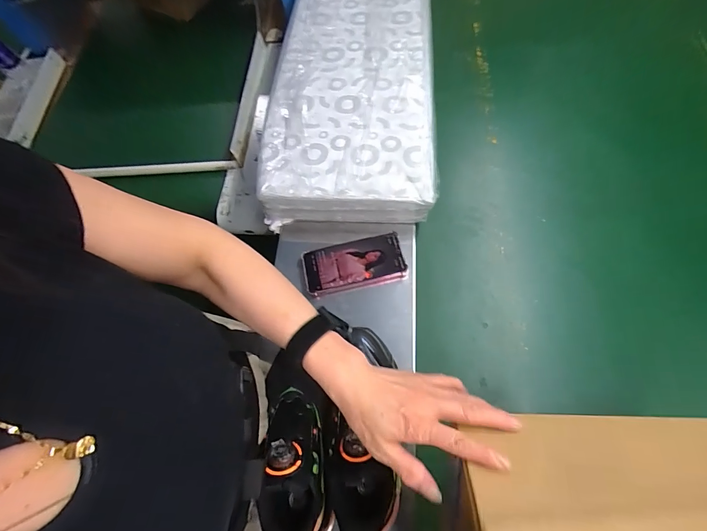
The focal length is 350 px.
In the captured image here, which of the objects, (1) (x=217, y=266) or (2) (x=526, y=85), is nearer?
(1) (x=217, y=266)

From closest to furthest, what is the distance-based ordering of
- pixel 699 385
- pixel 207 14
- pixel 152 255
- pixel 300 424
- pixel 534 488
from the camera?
pixel 534 488, pixel 152 255, pixel 300 424, pixel 699 385, pixel 207 14

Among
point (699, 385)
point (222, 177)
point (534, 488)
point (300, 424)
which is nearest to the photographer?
point (534, 488)

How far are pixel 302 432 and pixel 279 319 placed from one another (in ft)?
0.50

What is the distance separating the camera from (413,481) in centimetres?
29.5

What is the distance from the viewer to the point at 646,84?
0.78m

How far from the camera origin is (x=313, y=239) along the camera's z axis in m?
0.67

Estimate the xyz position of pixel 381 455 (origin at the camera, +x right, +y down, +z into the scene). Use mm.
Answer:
(25, 166, 306)

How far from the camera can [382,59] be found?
67.4 centimetres

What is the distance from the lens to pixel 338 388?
31.8 centimetres

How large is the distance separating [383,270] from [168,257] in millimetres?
327

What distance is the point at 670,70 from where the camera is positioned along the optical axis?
779mm

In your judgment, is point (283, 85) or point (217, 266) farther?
point (283, 85)

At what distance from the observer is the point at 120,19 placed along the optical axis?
1132 mm

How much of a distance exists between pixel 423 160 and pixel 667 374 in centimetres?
51.4

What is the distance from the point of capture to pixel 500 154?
685 millimetres

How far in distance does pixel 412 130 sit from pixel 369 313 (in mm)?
327

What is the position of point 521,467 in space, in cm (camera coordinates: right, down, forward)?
(13.4, 16.0, 27.8)

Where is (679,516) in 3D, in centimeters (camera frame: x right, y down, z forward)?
(21.8, 16.8, 23.4)

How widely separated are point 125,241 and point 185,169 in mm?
579

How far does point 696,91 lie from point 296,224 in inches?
34.86

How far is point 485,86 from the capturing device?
770 mm

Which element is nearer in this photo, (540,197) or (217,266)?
(217,266)
